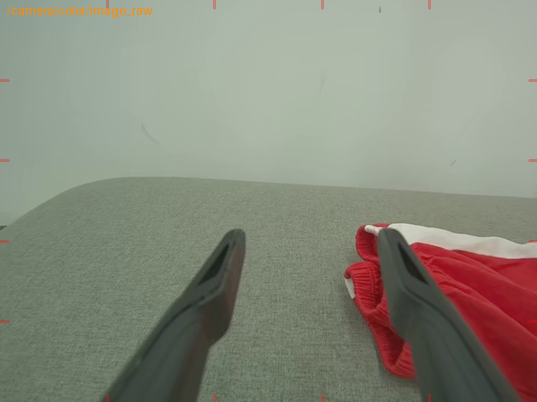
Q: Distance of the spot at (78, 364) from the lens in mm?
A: 201 mm.
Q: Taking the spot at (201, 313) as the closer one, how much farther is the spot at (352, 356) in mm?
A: 118 mm.
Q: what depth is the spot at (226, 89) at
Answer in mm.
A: 544 mm.
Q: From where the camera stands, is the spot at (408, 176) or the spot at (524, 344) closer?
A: The spot at (524, 344).
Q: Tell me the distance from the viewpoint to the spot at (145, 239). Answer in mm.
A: 313 mm.
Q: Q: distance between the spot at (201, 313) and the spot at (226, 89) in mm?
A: 512 mm.
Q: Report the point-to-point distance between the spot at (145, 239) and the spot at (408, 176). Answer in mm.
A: 449 mm.
